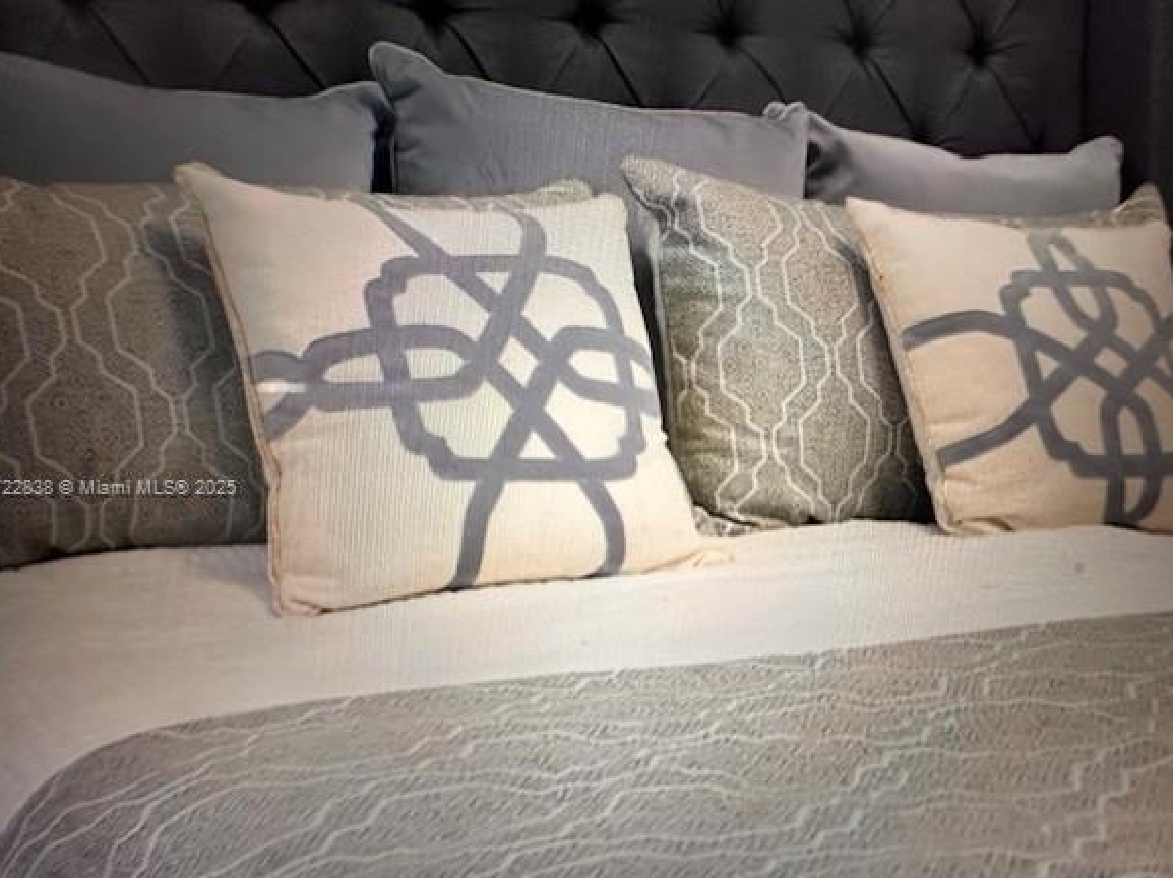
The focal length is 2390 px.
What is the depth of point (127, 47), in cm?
316.7
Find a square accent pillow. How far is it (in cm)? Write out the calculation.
Location: (442, 393)
Endpoints: (177, 177), (694, 551)
Size in pixels = √((694 − 177)² + (551 − 177)²) = 638 px
Actual size ≈ 70.6 cm
Depth = focal length × actual size / size in pixels = 2390 × 70.6 / 638 = 264.5 cm
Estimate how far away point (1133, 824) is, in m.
1.920
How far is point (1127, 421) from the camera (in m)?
2.984
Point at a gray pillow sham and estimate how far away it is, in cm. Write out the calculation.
Location: (570, 143)
Endpoints: (395, 122), (801, 171)
Size in pixels = √((801 − 395)² + (171 − 122)²) = 409 px
Actual size ≈ 54.4 cm
Depth = focal length × actual size / size in pixels = 2390 × 54.4 / 409 = 317.9 cm
